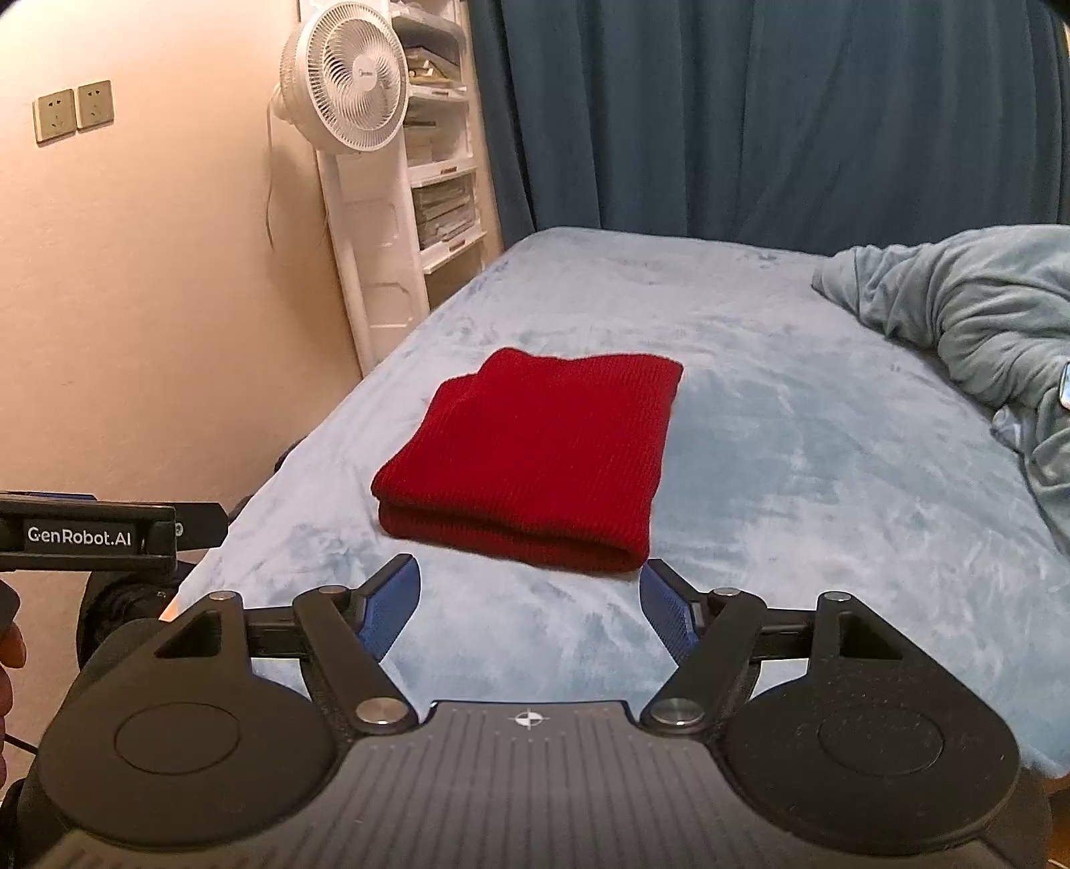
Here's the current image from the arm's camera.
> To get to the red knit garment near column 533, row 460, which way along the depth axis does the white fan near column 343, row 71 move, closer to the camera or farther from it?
closer
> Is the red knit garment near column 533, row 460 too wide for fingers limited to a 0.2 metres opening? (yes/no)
yes
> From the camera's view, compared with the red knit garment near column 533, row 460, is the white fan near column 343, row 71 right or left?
left
